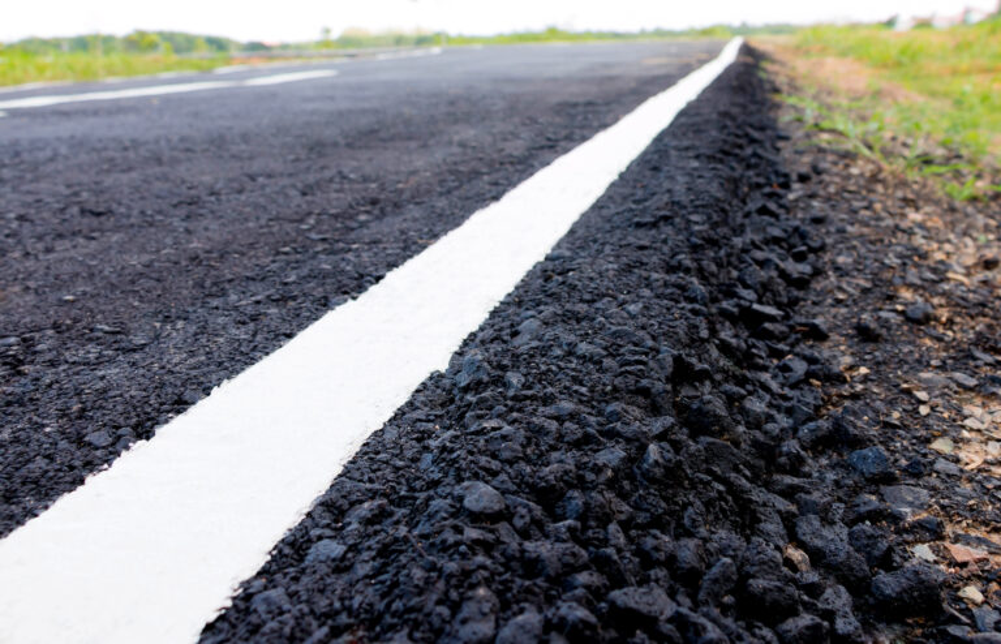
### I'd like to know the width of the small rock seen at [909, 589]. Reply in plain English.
2.8cm, roughly.

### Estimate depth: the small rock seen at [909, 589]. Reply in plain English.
Close to 40.5cm.

